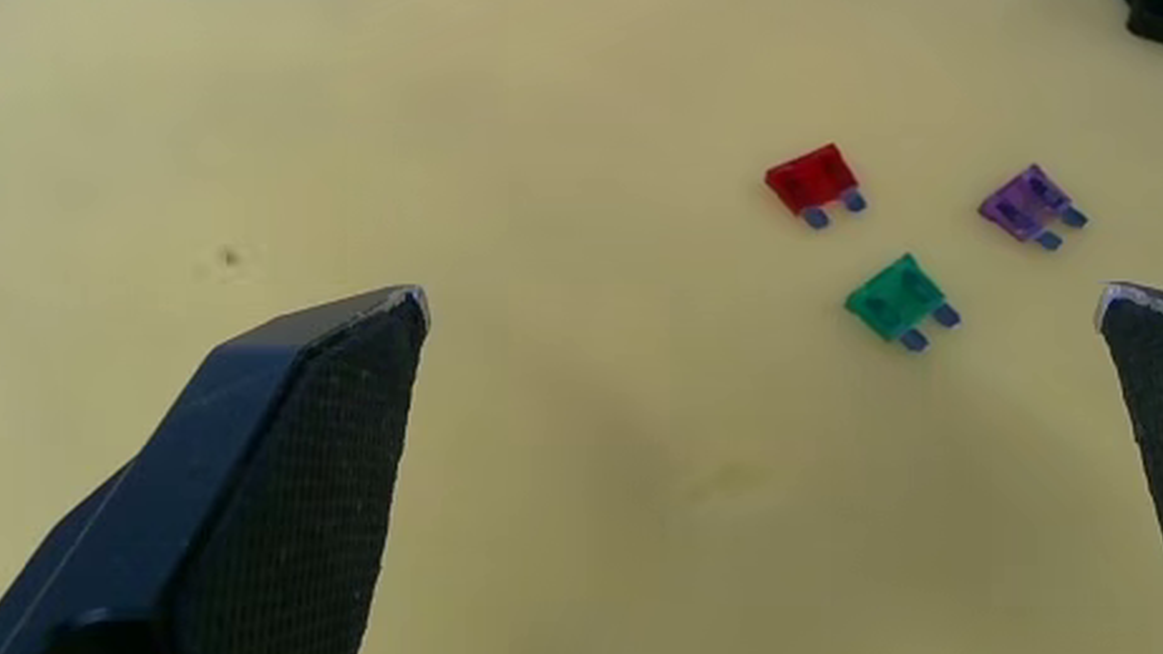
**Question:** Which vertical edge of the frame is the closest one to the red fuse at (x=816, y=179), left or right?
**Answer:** right

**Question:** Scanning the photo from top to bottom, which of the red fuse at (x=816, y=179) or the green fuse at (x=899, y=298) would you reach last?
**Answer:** the green fuse

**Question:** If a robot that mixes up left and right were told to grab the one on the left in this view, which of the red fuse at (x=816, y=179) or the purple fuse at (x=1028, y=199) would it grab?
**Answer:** the purple fuse

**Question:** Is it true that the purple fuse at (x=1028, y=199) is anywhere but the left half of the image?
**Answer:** yes

